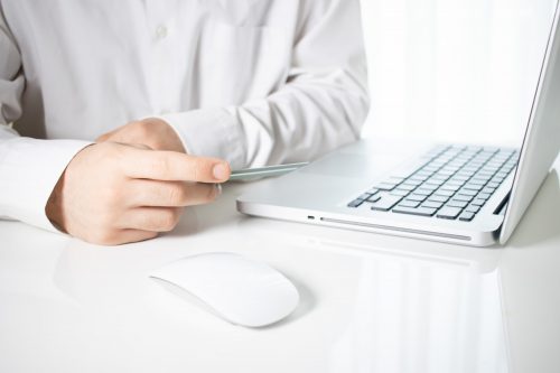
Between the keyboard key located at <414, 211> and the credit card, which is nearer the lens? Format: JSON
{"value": "keyboard key"}
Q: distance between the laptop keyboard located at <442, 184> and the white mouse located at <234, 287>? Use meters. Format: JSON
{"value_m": 0.26}
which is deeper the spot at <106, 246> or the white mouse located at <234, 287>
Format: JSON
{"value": "spot at <106, 246>"}
